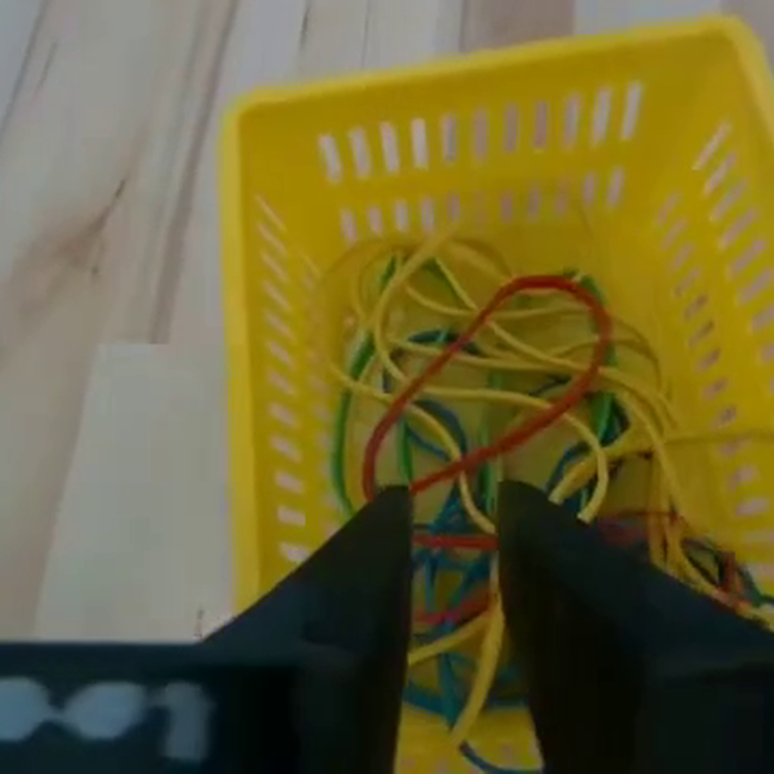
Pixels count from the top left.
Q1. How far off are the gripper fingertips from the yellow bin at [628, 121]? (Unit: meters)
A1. Estimated at 0.108 meters.

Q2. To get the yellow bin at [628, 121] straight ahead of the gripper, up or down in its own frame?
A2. You'd move up.

